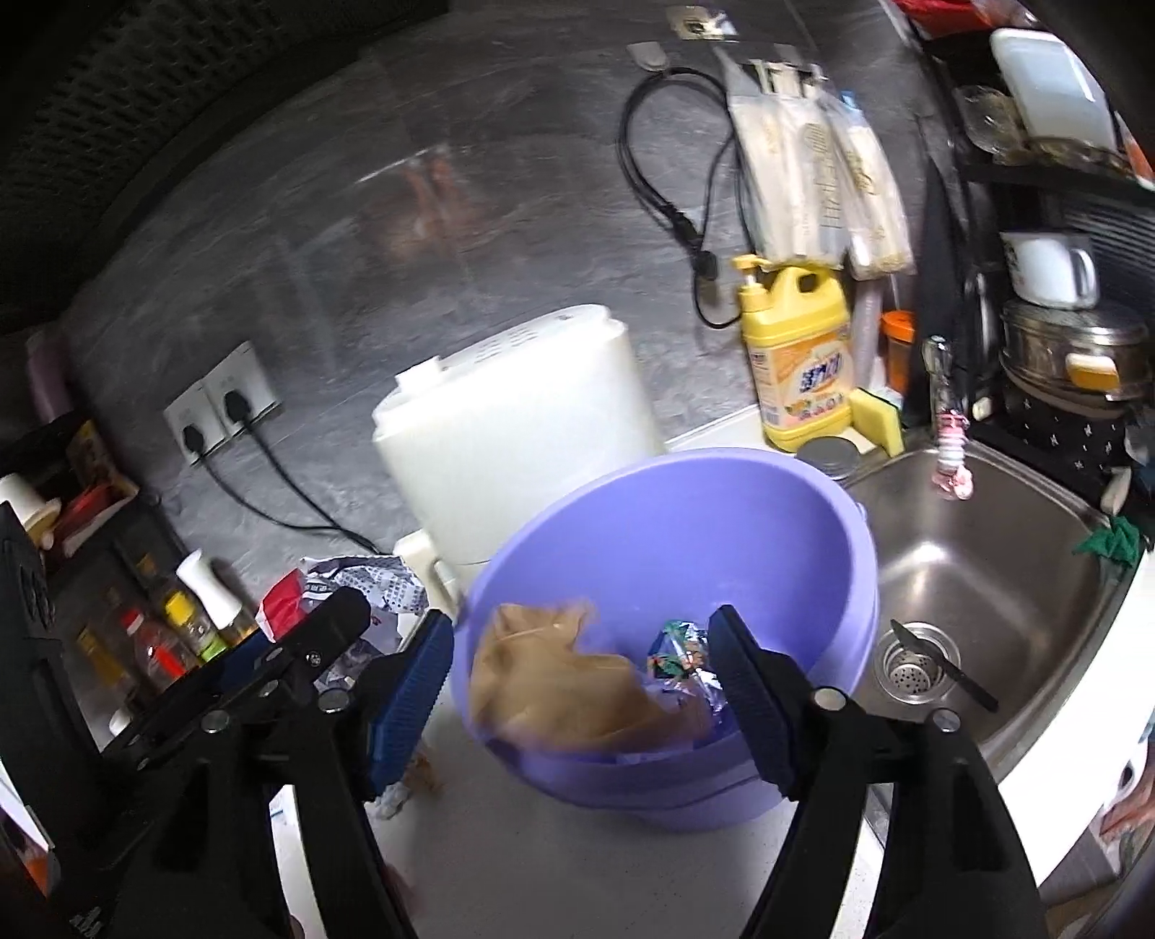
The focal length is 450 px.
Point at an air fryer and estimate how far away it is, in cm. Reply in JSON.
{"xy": [504, 427], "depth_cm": 26.1}
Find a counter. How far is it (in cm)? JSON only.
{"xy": [578, 867], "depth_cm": 21.0}
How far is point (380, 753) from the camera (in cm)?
6.7
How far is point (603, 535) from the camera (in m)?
0.274
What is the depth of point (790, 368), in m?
0.447
